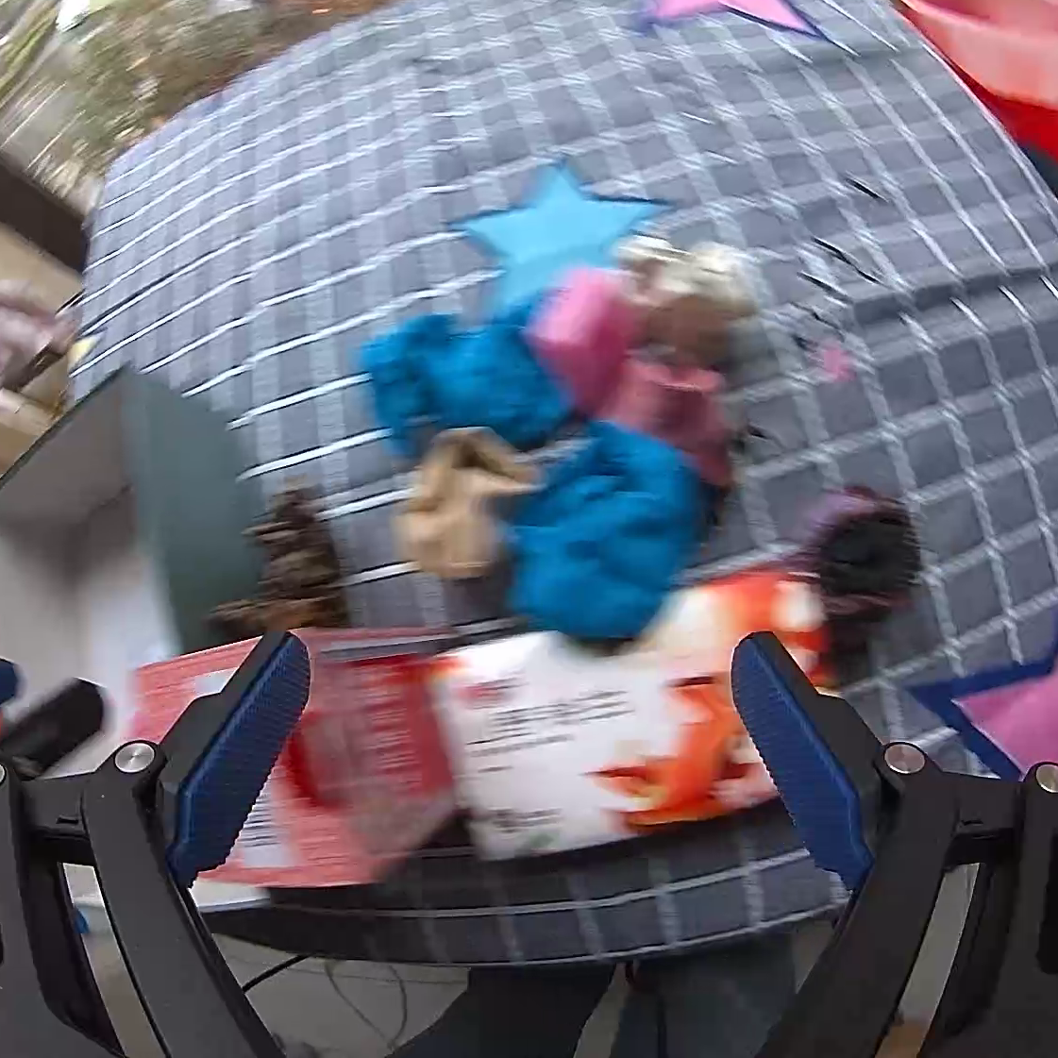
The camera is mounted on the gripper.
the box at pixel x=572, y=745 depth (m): 0.203
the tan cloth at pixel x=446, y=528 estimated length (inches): 2.6
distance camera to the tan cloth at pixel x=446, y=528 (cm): 23.8
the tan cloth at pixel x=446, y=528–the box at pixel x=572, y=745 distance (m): 0.101
